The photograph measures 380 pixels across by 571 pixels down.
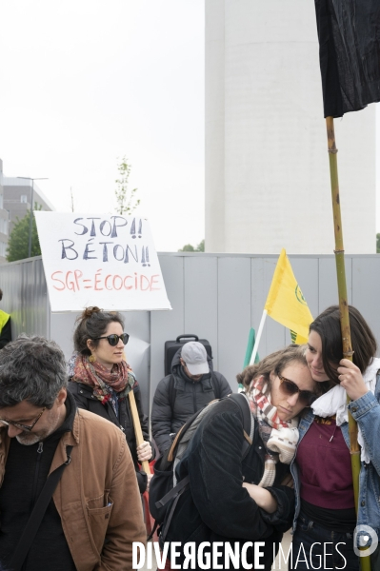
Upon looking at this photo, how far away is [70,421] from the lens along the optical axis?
2.43 m

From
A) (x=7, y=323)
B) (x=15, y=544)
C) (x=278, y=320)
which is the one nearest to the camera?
(x=15, y=544)

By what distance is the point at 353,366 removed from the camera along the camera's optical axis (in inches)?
103

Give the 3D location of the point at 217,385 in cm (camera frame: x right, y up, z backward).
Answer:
(27, -97, -640)

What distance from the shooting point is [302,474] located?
2744 millimetres

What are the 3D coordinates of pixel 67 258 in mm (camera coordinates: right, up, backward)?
(-1033, 228, -5578)

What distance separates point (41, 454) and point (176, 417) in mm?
3917

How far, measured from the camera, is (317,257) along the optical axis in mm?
8398

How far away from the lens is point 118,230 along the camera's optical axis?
19.5 ft

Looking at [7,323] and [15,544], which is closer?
[15,544]

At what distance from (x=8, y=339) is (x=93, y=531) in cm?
586

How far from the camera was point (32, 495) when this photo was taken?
2363 mm

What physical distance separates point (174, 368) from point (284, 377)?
3617mm

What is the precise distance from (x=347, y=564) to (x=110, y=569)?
0.95 m

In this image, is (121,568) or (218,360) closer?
(121,568)

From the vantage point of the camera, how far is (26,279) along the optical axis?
10.3 m

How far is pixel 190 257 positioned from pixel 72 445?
5805 millimetres

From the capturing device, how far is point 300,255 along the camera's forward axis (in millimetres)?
8445

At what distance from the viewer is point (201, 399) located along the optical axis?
622 centimetres

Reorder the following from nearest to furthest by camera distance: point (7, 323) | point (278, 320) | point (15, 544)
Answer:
point (15, 544)
point (278, 320)
point (7, 323)

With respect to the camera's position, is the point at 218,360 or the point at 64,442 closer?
the point at 64,442

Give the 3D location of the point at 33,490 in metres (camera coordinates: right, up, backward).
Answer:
(-0.56, -0.73, -2.36)

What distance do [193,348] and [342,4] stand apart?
3822 millimetres
